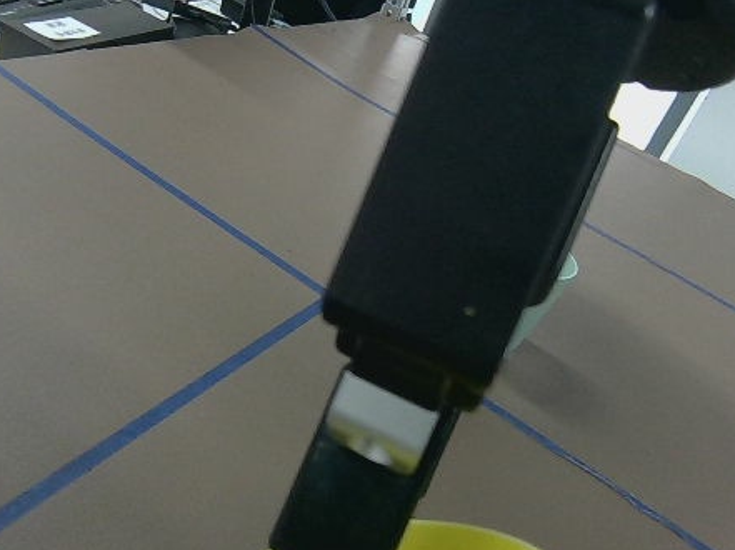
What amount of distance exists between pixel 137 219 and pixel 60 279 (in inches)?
3.89

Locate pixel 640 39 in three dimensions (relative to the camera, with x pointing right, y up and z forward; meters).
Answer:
(0.039, 0.033, 0.110)

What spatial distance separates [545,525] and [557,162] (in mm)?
412

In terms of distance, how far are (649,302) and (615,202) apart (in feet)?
0.76

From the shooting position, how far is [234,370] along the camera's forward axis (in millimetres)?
489

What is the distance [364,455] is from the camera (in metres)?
0.13

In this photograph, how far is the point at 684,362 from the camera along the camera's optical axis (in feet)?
2.32

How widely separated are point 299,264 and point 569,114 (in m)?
0.51

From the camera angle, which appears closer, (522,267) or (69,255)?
(522,267)

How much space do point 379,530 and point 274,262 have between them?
18.99 inches

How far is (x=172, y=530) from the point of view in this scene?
0.38m

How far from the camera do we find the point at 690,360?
0.71 m

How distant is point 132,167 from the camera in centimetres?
64.2

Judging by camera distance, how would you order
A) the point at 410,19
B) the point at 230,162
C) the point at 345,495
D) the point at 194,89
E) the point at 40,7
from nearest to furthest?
the point at 345,495 < the point at 230,162 < the point at 194,89 < the point at 40,7 < the point at 410,19

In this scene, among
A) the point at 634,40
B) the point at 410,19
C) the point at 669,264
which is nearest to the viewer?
the point at 634,40

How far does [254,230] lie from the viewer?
0.63 meters

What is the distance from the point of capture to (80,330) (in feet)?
1.54

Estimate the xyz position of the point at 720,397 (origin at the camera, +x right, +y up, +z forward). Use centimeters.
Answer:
(30.7, -10.7, 68.1)

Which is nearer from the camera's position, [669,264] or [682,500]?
[682,500]

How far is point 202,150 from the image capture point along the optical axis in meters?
0.71

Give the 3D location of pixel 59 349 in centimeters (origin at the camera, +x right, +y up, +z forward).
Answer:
(-18.1, -4.3, 45.0)

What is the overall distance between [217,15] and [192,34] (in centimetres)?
13.5

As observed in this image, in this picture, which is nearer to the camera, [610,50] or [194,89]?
[610,50]
